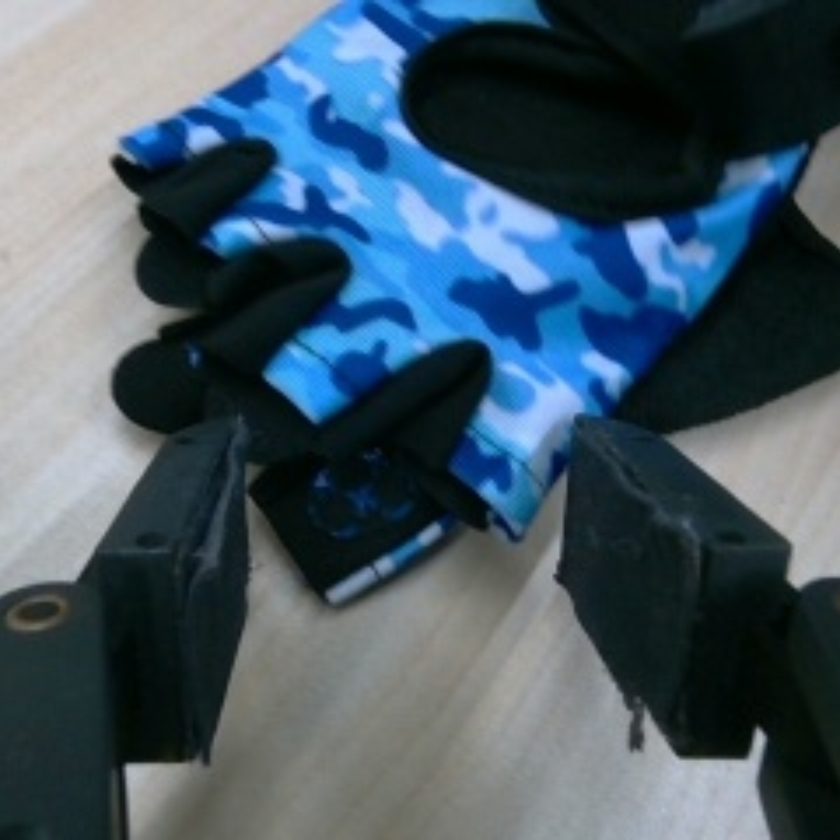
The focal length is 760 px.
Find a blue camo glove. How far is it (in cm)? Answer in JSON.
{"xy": [446, 306], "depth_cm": 10.9}
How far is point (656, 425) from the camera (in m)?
0.12
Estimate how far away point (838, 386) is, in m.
0.14
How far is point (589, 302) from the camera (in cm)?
11.1
